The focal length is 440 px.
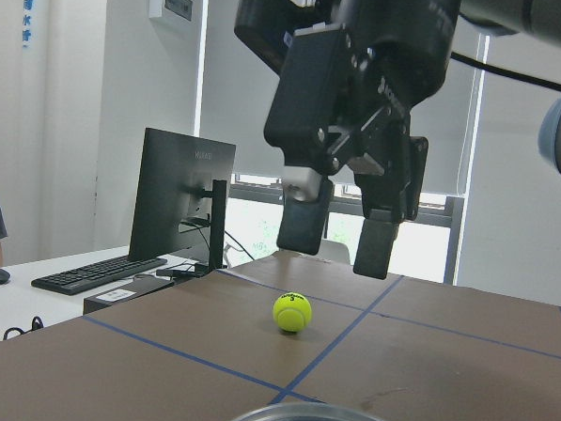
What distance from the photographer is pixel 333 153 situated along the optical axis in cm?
25.4

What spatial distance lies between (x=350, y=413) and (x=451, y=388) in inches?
7.32

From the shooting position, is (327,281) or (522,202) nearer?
(327,281)

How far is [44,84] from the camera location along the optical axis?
2320 millimetres

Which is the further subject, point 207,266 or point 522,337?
point 207,266

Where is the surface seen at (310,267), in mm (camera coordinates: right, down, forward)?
(87, 165, 1263)

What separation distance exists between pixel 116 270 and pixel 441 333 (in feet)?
3.063

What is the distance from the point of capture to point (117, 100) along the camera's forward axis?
231.8 cm

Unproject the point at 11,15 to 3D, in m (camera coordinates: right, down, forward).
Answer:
(-1.425, -1.034, 2.285)

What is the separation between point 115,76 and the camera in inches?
89.91

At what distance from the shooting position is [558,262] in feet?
6.885

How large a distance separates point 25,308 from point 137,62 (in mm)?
1774

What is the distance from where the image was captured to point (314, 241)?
11.22 inches

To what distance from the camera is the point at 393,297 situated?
41.28 inches

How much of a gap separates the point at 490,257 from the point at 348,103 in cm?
222.5

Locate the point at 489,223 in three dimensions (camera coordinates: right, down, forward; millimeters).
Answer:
(1062, 64, 2226)

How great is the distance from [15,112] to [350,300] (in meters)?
2.207

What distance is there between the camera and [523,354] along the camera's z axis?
2.545 feet

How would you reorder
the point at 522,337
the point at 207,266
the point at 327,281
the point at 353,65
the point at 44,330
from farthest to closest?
the point at 207,266 → the point at 327,281 → the point at 522,337 → the point at 44,330 → the point at 353,65

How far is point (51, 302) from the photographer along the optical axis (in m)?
1.060

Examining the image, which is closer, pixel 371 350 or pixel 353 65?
pixel 353 65

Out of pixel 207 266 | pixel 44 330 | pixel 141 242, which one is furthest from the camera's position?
pixel 207 266

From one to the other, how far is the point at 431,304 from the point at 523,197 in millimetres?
1437
